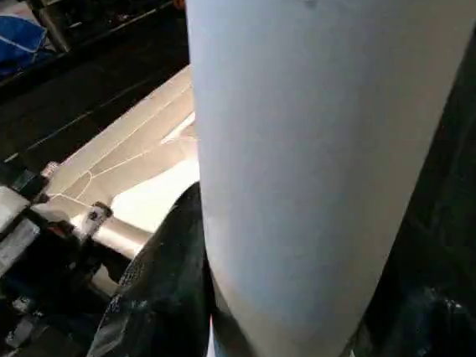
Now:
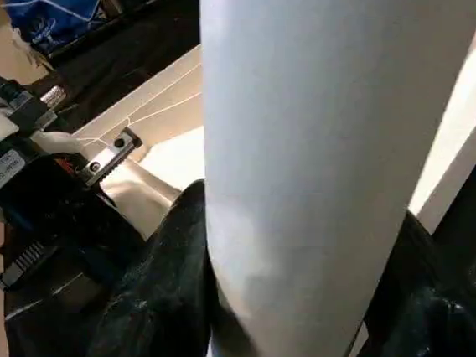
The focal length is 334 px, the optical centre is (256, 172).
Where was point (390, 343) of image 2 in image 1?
on the gripper
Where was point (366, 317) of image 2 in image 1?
on the gripper
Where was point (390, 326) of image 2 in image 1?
on the gripper
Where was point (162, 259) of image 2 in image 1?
on the gripper
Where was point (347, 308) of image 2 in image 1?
on the gripper
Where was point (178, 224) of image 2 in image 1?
on the gripper
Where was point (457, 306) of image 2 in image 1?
on the gripper
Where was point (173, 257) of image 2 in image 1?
on the gripper
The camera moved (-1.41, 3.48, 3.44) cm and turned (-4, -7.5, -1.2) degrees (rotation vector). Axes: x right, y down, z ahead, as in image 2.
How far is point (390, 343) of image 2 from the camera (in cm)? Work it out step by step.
Match in image 1: it moves with the camera, so can't triangulate
Depth by eye ~ 6.8 cm
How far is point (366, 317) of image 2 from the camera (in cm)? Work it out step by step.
Match in image 1: it moves with the camera, so can't triangulate
Depth by eye ~ 7.8 cm
